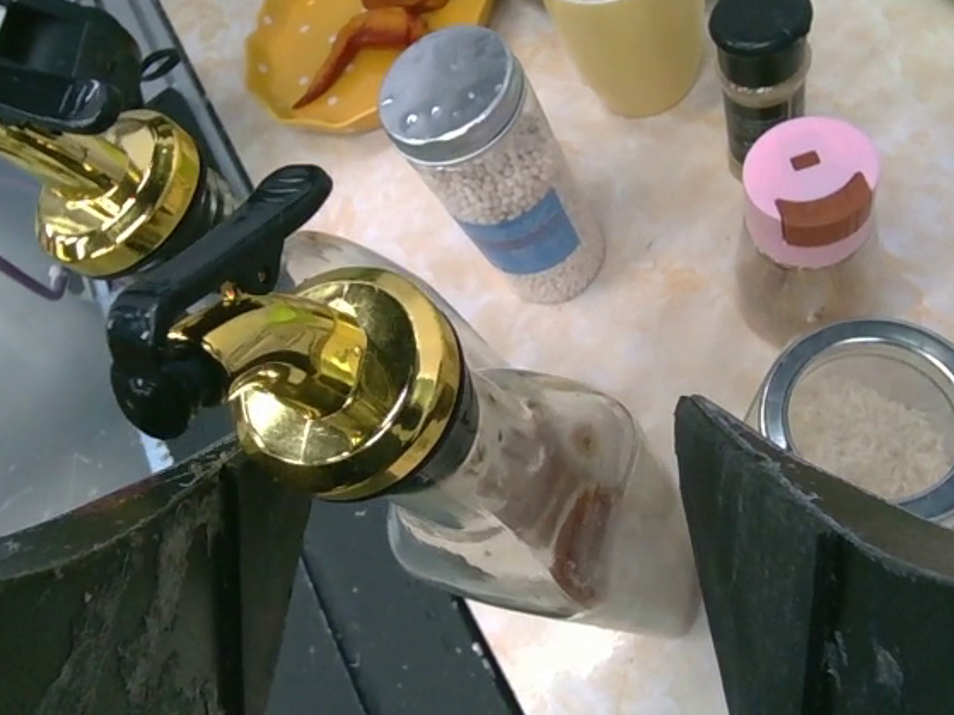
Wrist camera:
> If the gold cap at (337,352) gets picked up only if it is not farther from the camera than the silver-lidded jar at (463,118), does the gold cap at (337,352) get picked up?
Yes
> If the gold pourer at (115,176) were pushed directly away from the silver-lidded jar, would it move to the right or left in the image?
Left
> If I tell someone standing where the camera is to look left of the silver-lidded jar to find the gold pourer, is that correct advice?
Yes
